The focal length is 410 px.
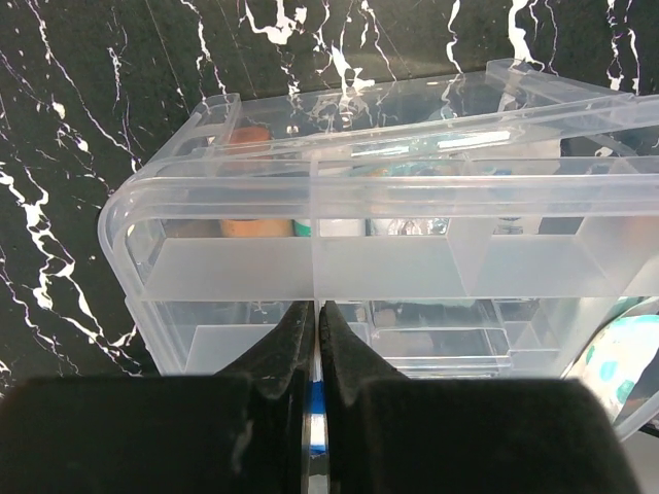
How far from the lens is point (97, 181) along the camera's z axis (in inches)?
9.94

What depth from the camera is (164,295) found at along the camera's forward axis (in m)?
0.132

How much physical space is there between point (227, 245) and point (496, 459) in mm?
124

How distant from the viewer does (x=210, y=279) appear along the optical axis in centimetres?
13.5

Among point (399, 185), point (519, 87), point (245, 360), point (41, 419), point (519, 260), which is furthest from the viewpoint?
point (519, 87)

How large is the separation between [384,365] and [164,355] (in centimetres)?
10.6

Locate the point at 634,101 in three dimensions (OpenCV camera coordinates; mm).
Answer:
(108, -51, 138)

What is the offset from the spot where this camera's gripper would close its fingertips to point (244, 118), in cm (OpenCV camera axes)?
(-4.0, -9.0, 6.9)

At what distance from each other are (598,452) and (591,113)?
0.146 m

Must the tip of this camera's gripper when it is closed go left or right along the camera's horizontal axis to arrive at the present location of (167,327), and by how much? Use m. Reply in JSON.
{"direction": "left", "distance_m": 0.056}

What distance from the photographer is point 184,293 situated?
0.132 metres

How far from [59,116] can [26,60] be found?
3.1 centimetres

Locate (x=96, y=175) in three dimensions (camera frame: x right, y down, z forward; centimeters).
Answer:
(-14.1, -4.6, 25.0)

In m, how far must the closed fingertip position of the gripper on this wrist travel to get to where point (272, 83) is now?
0.142

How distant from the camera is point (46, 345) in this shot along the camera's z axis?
0.323 metres

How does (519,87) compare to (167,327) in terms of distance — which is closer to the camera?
(167,327)

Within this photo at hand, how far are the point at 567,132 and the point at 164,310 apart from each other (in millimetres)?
157

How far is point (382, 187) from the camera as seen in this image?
106 millimetres

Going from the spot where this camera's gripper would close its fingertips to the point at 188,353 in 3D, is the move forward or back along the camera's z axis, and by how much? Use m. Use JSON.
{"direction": "forward", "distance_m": 0.024}

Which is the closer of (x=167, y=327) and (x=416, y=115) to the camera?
(x=167, y=327)

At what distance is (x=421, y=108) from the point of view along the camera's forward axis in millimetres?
217

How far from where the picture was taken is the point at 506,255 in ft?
0.467

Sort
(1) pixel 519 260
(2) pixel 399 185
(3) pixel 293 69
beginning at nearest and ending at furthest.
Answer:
(2) pixel 399 185
(1) pixel 519 260
(3) pixel 293 69

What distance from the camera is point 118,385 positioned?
3.3 centimetres

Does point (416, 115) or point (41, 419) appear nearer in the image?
point (41, 419)

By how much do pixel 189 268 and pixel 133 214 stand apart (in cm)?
3.1

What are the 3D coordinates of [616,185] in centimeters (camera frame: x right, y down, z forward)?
(7.9, -1.7, 10.8)
